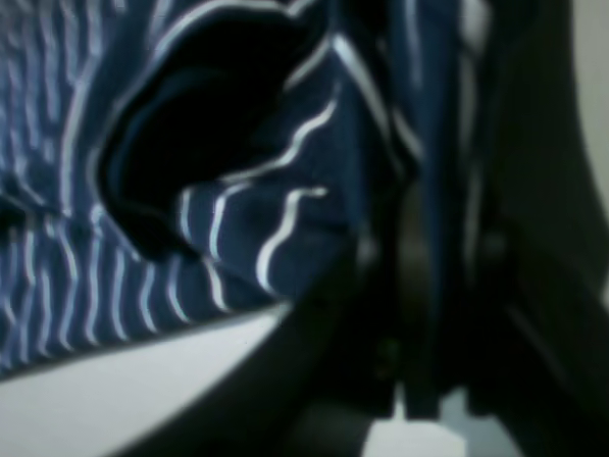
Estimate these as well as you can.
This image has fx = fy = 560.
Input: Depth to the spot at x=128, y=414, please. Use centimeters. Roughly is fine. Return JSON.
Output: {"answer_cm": 26}
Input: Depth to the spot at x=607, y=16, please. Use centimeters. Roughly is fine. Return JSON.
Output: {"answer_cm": 12}
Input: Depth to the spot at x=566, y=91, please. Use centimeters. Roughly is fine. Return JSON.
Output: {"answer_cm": 13}
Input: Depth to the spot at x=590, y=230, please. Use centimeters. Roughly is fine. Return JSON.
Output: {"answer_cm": 12}
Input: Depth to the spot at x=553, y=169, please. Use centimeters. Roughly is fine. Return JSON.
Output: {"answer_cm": 13}
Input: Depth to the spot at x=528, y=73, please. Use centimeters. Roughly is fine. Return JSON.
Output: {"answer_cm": 13}
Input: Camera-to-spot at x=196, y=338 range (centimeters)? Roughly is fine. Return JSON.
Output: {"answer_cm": 23}
